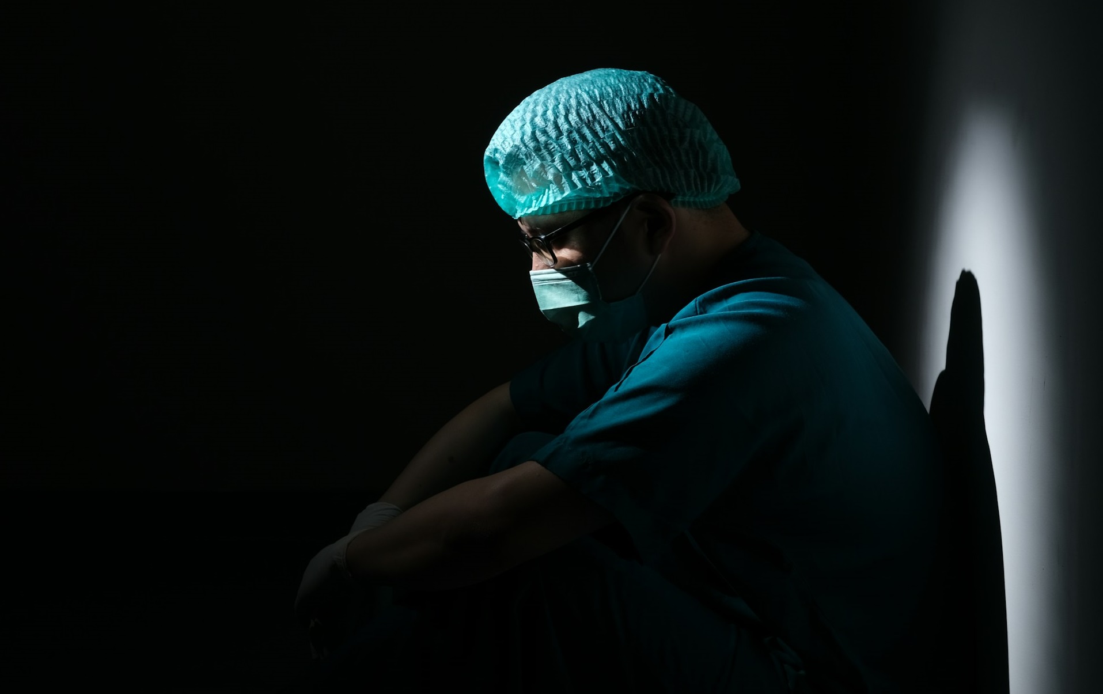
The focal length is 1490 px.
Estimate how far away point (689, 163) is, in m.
1.454
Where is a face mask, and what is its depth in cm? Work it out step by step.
Location: (587, 300)
Edges: (530, 278), (647, 317)
Apparent span = √((647 - 530)² + (317 - 278)²) = 123 px
Physical span ≈ 12.5 cm
Depth = focal length · physical span / apparent span = 1490 · 12.5 / 123 = 151.4 cm
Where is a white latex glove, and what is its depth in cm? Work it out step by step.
Location: (329, 597)
Edges: (321, 656), (337, 541)
Apparent span = √((337 - 321)² + (656 - 541)²) = 116 px
Physical span ≈ 12.1 cm
Depth = focal length · physical span / apparent span = 1490 · 12.1 / 116 = 155.4 cm
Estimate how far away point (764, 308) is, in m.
1.311
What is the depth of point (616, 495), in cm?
127.3
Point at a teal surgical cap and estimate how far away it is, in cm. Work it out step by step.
Location: (605, 145)
Edges: (488, 150), (721, 144)
Apparent span = √((721 - 488)² + (150 - 144)²) = 233 px
Physical span ≈ 22.9 cm
Depth = focal length · physical span / apparent span = 1490 · 22.9 / 233 = 146.4 cm
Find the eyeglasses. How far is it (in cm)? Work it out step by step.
Location: (546, 238)
Edges: (525, 251), (616, 203)
Apparent span = √((616 - 525)² + (251 - 203)²) = 103 px
Physical span ≈ 10.3 cm
Depth = focal length · physical span / apparent span = 1490 · 10.3 / 103 = 149.0 cm
